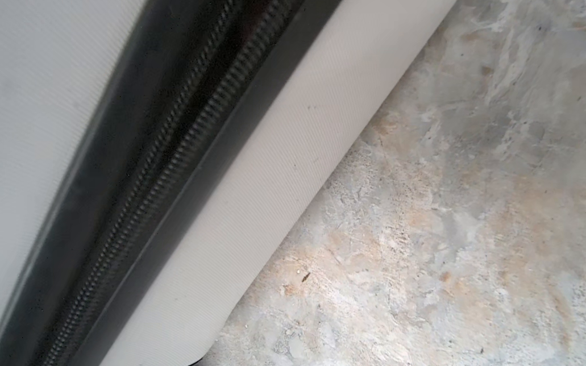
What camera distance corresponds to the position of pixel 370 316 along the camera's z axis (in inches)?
7.87

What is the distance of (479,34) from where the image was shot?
0.574 ft

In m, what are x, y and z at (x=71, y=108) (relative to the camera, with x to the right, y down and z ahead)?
(-0.044, -0.014, 0.086)

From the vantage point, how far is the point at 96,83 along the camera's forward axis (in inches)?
3.34

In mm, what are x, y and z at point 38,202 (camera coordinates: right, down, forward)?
(-57, 4, 96)

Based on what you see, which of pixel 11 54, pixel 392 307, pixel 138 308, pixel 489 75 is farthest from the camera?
pixel 392 307

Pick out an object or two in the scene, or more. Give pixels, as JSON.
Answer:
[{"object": "black zipper", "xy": [195, 115]}]

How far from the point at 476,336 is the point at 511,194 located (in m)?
0.07

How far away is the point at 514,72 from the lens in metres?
0.17

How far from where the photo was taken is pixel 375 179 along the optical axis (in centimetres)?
20.2

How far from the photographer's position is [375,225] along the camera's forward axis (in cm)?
20.1

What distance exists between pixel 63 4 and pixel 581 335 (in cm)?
19.8

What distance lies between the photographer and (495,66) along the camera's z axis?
170mm

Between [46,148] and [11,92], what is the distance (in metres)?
0.01

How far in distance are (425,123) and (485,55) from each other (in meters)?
0.04

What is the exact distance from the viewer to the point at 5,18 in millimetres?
72

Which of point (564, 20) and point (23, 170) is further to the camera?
point (564, 20)

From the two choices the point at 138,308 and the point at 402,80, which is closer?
the point at 138,308
